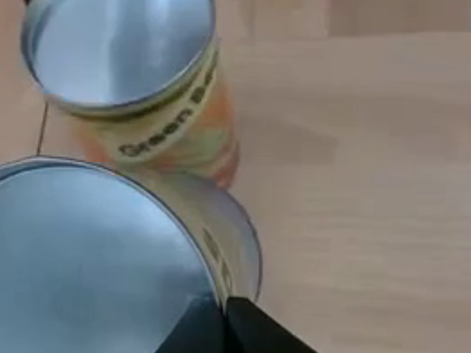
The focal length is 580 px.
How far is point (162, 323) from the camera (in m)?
0.113
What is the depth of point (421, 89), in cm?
27.2
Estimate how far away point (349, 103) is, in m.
0.276
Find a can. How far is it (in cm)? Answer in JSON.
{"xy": [119, 40], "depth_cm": 19.6}
